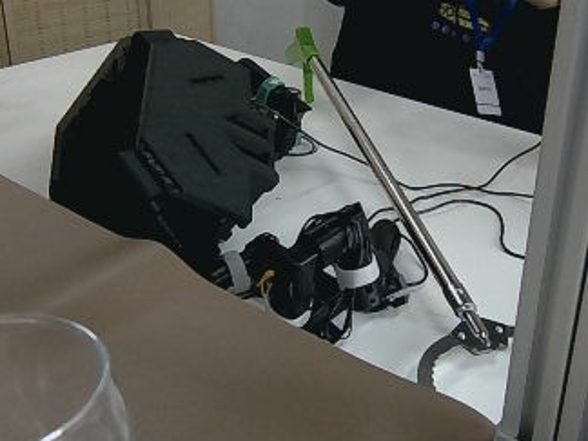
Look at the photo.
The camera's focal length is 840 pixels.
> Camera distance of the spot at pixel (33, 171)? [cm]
105
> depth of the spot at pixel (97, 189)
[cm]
78
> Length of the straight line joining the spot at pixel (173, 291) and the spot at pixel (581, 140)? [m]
0.35
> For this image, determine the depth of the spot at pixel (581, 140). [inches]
14
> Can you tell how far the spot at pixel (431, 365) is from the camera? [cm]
69
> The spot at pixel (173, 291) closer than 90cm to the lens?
yes
